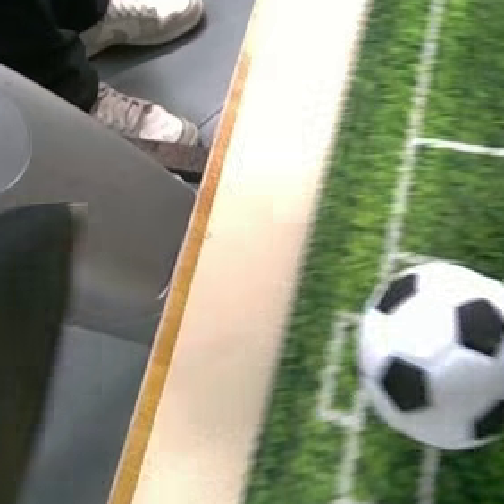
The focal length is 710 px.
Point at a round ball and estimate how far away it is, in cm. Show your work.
Position in the image: (447, 352)
Edges: (413, 439), (481, 274)
Span in the image = √((481 - 413)² + (439 - 274)²) = 178 px
Physical span ≈ 2.3 cm
Distance = focal length × physical span / span in the image = 710 × 2.3 / 178 = 9.2 cm
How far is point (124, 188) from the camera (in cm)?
38.0
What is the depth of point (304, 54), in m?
0.153
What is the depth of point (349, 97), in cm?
13.6
